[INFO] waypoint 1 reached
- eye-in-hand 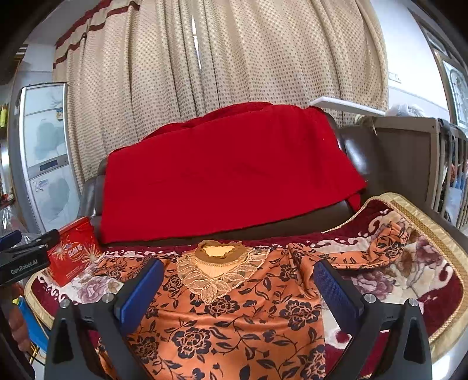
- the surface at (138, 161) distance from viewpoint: 0.787 meters.
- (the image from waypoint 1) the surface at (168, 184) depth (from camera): 0.765 meters.
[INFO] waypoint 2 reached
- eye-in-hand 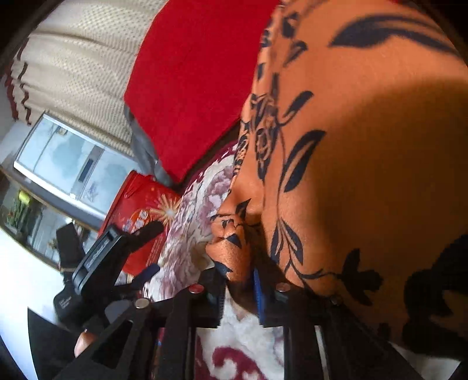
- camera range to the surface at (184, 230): 0.346 meters.
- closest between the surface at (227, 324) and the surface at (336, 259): The surface at (336, 259).
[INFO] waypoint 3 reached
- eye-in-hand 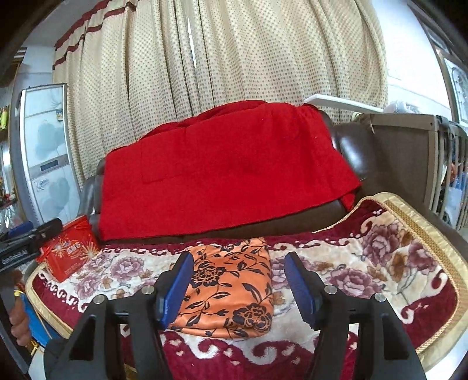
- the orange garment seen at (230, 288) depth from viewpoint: 0.308 meters.
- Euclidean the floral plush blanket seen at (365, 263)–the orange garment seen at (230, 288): 0.353 meters.
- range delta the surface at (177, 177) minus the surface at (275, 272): 0.342 meters.
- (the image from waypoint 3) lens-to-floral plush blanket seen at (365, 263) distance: 0.366 meters.
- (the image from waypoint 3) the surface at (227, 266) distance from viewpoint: 0.372 meters.
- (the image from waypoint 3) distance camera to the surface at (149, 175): 0.783 meters.
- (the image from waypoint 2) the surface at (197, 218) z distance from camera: 0.294 meters.
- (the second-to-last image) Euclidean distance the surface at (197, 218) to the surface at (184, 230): 0.071 meters.
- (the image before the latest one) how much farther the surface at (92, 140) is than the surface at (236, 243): 0.816 meters.
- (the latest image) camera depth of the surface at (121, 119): 0.965 meters.
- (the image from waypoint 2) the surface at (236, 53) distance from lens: 0.271 meters.
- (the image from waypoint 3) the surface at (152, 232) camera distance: 0.713 meters.
